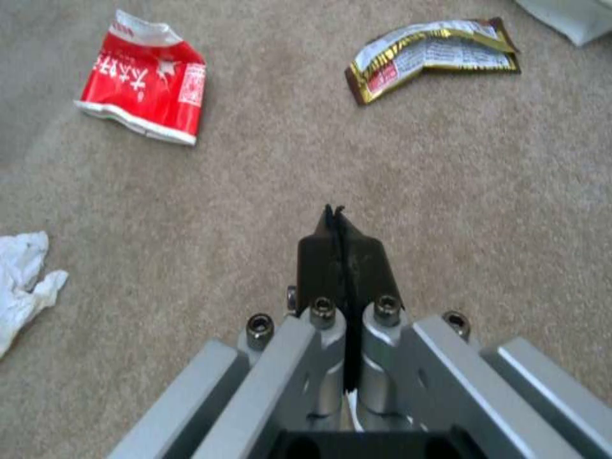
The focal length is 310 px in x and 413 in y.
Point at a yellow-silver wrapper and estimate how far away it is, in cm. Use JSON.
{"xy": [433, 54], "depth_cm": 33.5}
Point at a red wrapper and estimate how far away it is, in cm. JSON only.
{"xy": [146, 83], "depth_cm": 34.6}
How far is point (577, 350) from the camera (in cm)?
23.4
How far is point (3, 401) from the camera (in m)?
0.250
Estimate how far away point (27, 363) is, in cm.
26.1
